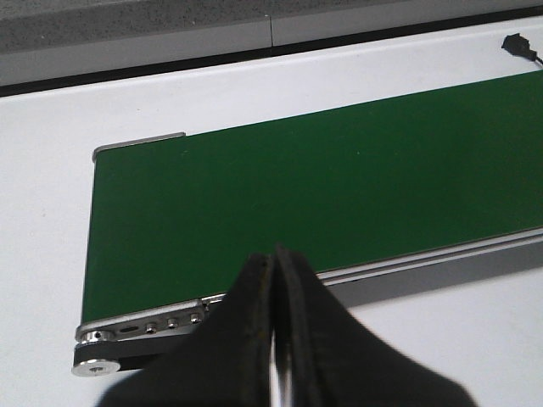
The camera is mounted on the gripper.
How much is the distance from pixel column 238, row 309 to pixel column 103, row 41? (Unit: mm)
About 489 millimeters
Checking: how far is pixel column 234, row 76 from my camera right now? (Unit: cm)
About 51.7 centimeters
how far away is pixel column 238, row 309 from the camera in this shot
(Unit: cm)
About 7.8 centimeters
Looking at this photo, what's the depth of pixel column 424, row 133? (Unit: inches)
About 13.6 inches
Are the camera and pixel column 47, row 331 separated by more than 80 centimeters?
No
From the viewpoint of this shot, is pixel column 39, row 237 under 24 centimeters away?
No
